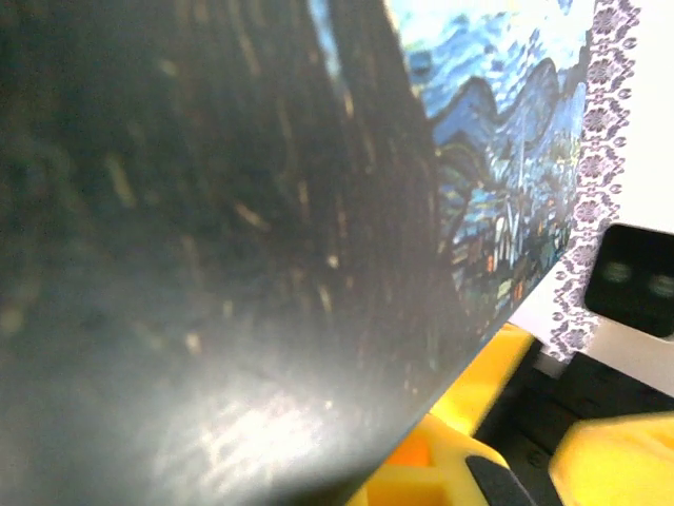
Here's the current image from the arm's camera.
Distance of pixel (658, 411) from the lens? Reply in plain English.
Looking through the camera, pixel (658, 411) is about 6 inches away.
Is pixel (603, 39) nearer the camera than pixel (640, 391), or is it the reverse? Reply in plain English.
Of pixel (603, 39) and pixel (640, 391), nearest the camera position is pixel (640, 391).
So how far away from us is pixel (451, 443) in this picture? Reply in plain English.
The z-distance from the camera to pixel (451, 443) is 3 inches.
i need the depth for pixel (573, 309)
Reply in plain English.
Along the camera's viewing axis, pixel (573, 309) is 23 inches out.
How far is pixel (637, 291) from me, looking through this camera? Reply in plain English.
The camera is separated from pixel (637, 291) by 7 inches.
How far is pixel (573, 309) from pixel (658, 411)? Reply in plain English.
As the crow flies, pixel (573, 309) to pixel (658, 411) is 19 inches.
